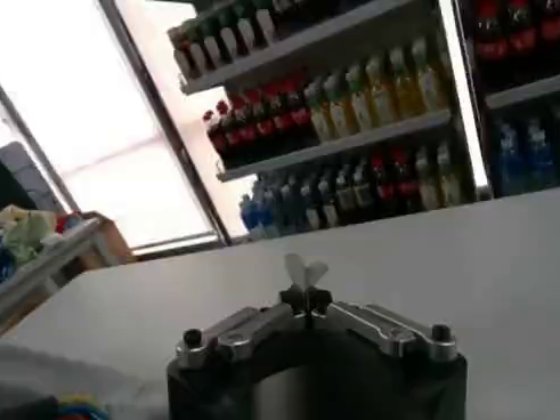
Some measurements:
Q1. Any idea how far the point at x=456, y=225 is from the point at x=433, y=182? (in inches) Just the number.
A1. 33.0

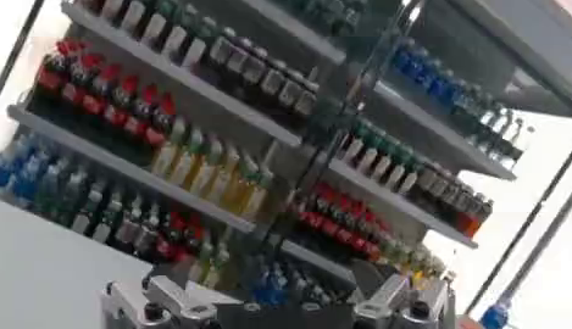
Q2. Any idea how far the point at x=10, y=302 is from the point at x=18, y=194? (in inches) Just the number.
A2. 39.3

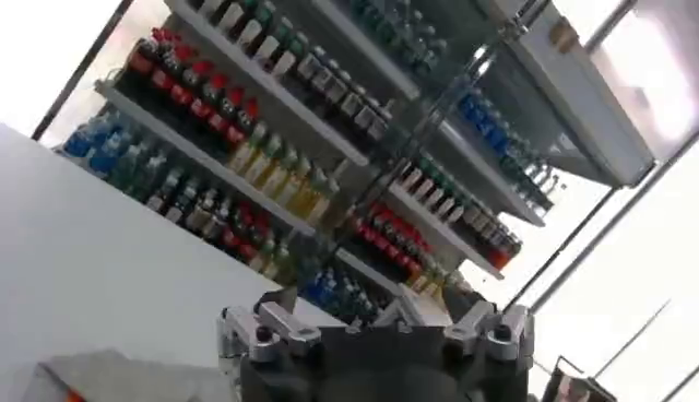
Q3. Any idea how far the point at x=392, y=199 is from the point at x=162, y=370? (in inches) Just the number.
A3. 63.2

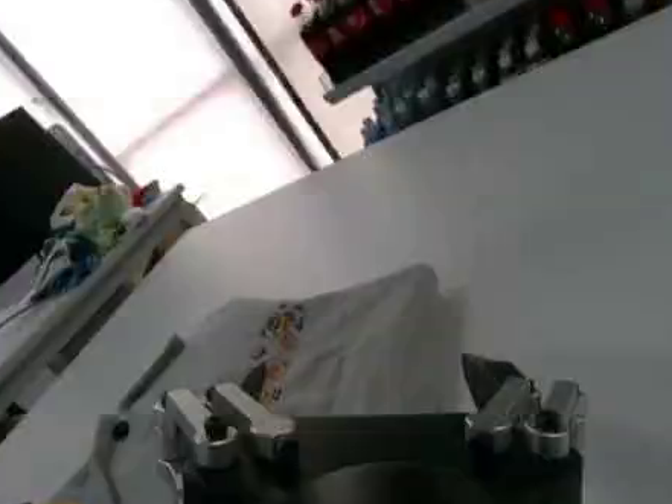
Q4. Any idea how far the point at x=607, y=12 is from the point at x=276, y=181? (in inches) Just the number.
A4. 72.6

